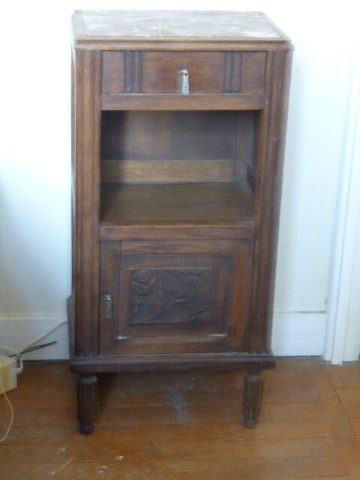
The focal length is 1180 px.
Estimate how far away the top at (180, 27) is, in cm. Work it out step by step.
Edge pixels: (73, 24), (276, 26)
Physical span ~ 39.8 cm
Span in pixels = sqrt((276 - 73)**2 + (26 - 24)**2) = 203 px
Depth = focal length * physical span / span in pixels = 1180 * 39.8 / 203 = 231.3 cm
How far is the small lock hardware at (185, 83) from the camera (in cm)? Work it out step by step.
Edge pixels: (184, 68), (185, 95)
Physical span ~ 4.9 cm
Span in pixels = sqrt((185 - 184)**2 + (95 - 68)**2) = 27 px
Depth = focal length * physical span / span in pixels = 1180 * 4.9 / 27 = 214.1 cm
